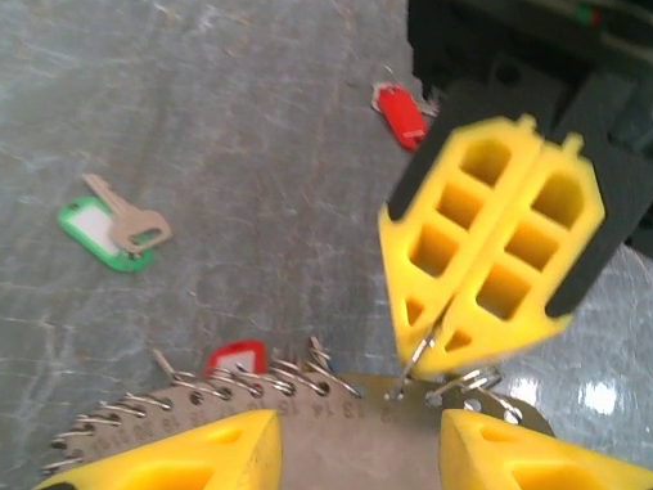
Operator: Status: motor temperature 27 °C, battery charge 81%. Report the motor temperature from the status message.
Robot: 27 °C
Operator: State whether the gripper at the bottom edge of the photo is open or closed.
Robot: The gripper at the bottom edge is open.
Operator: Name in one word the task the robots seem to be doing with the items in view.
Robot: Sorting
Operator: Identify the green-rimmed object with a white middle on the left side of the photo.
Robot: It is a plastic key tag with a key attached.
Operator: Depth-wise, which is further back, the surface at [519, 472] or the surface at [535, 351]?
Robot: the surface at [535, 351]
Operator: What distance separates the green key at pixel [113, 229] from the camera, in metres?
Robot: ~0.235 m
